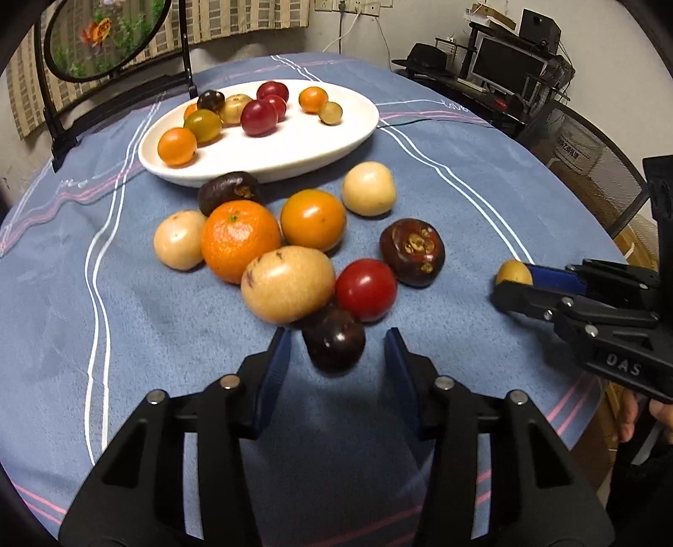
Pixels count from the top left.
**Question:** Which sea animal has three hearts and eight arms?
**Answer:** An octopus

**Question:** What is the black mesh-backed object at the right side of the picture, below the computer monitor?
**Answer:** It is a chair with a black mesh back.

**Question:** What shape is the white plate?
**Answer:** Oval

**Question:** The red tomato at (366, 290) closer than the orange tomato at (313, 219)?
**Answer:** yes

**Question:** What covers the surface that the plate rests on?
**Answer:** A blue cloth with white and pink lines

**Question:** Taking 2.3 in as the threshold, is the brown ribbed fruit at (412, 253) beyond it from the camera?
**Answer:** yes

